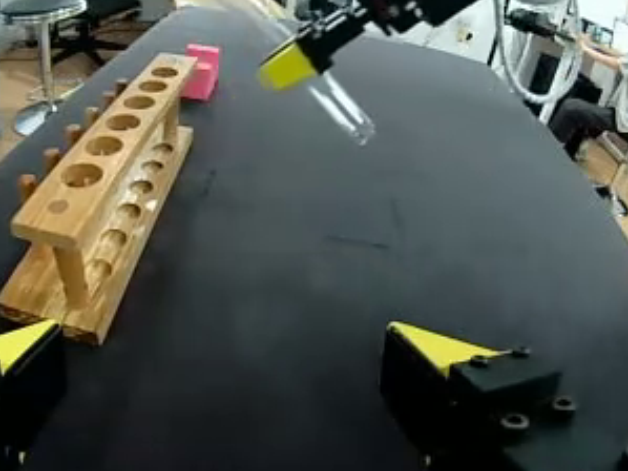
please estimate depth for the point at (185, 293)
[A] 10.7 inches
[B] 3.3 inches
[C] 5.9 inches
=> A
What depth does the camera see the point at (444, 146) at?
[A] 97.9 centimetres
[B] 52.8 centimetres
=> B
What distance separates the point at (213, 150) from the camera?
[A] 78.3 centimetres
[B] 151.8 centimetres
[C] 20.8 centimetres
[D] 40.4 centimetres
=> D
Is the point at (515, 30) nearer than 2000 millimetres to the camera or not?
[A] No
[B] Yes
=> A
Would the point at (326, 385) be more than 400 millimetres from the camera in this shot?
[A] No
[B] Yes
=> A
